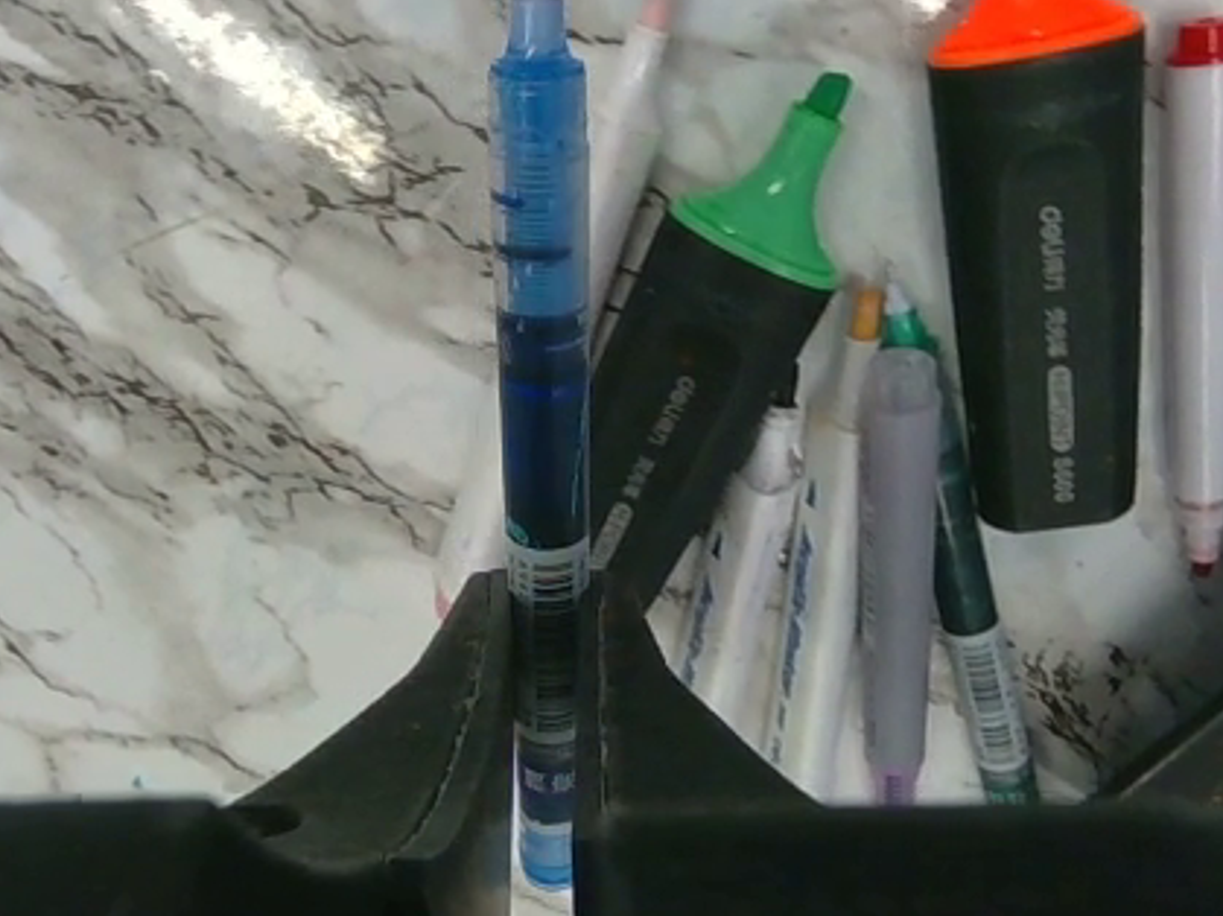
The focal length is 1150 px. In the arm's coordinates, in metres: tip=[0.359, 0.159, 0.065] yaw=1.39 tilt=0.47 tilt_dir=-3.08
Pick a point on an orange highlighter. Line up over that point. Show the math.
Orange highlighter: at (1040, 77)
Spot straight below the gripper: (592, 483)
Error right in the picture ≈ 0.060 m
Error up in the picture ≈ 0.063 m
Picture right, in the arm's axes = (cos(yaw), sin(yaw)) = (cos(1.39), sin(1.39)) = (0.180, 0.984)
Picture up, in the arm's axes = (-sin(yaw), cos(yaw)) = (-0.984, 0.180)
Move = error right * picture right + error up * picture up = 0.060 * (0.180, 0.984) + 0.063 * (-0.984, 0.180) = (-0.051, 0.070) m
Target = tip + move = (0.359, 0.159) + (-0.051, 0.070) = (0.308, 0.229) m
Distance to move = sqrt((-0.051)^2 + 0.070^2) = 0.087 m
Lined up already (within 0.02 m)? 0.087 >= 0.02, so no
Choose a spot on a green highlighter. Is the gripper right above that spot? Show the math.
Green highlighter: at (734, 284)
Spot straight below the gripper: (592, 483)
Error right in the picture ≈ 0.021 m
Error up in the picture ≈ 0.034 m
Picture right, in the arm's axes = (cos(yaw), sin(yaw)) = (cos(1.39), sin(1.39)) = (0.180, 0.984)
Picture up, in the arm's axes = (-sin(yaw), cos(yaw)) = (-0.984, 0.180)
Move = error right * picture right + error up * picture up = 0.021 * (0.180, 0.984) + 0.034 * (-0.984, 0.180) = (-0.030, 0.027) m
Target = tip + move = (0.359, 0.159) + (-0.030, 0.027) = (0.329, 0.186) m
Distance to move = sqrt((-0.030)^2 + 0.027^2) = 0.040 m
Lined up (within 0.02 m)? 0.040 >= 0.02, so no
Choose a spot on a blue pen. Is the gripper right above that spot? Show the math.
Blue pen: at (541, 94)
Spot straight below the gripper: (592, 483)
Error right in the picture ≈ 0.003 m
Error up in the picture ≈ 0.066 m
Picture right, in the arm's axes = (cos(yaw), sin(yaw)) = (cos(1.39), sin(1.39)) = (0.180, 0.984)
Picture up, in the arm's axes = (-sin(yaw), cos(yaw)) = (-0.984, 0.180)
Move = error right * picture right + error up * picture up = 0.003 * (0.180, 0.984) + 0.066 * (-0.984, 0.180) = (-0.064, 0.015) m
Target = tip + move = (0.359, 0.159) + (-0.064, 0.015) = (0.295, 0.174) m
Distance to move = sqrt((-0.064)^2 + 0.015^2) = 0.066 m
Lined up (within 0.02 m)? 0.066 >= 0.02, so no
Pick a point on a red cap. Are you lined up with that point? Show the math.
Red cap: at (1209, 42)
Spot straight below the gripper: (592, 483)
Error right in the picture ≈ 0.082 m
Error up in the picture ≈ 0.067 m
Picture right, in the arm's axes = (cos(yaw), sin(yaw)) = (cos(1.39), sin(1.39)) = (0.180, 0.984)
Picture up, in the arm's axes = (-sin(yaw), cos(yaw)) = (-0.984, 0.180)
Move = error right * picture right + error up * picture up = 0.082 * (0.180, 0.984) + 0.067 * (-0.984, 0.180) = (-0.051, 0.093) m
Target = tip + move = (0.359, 0.159) + (-0.051, 0.093) = (0.308, 0.252) m
Distance to move = sqrt((-0.051)^2 + 0.093^2) = 0.106 m
Lined up (within 0.02 m)? 0.106 >= 0.02, so no
